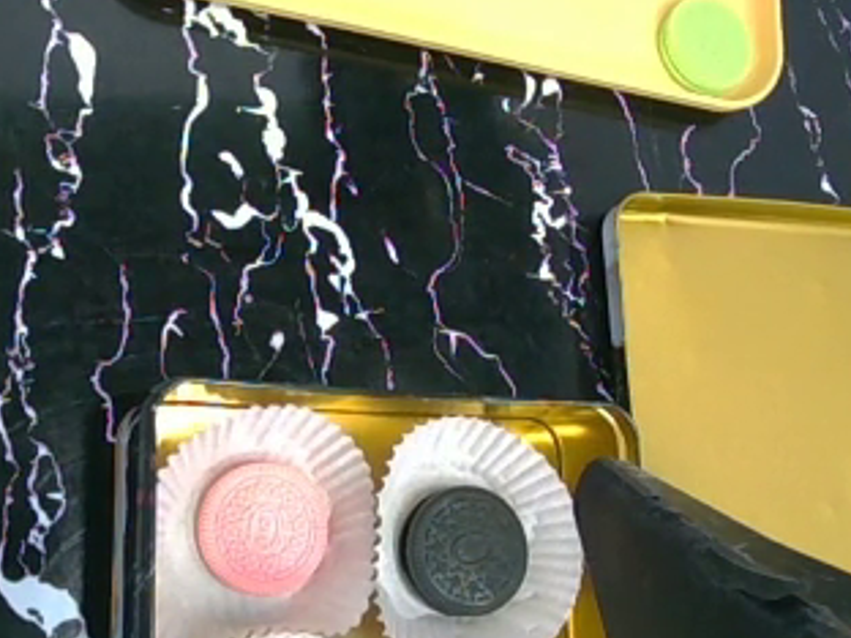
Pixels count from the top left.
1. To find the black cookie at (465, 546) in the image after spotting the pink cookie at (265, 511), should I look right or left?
right
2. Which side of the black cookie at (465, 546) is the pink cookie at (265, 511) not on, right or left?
right
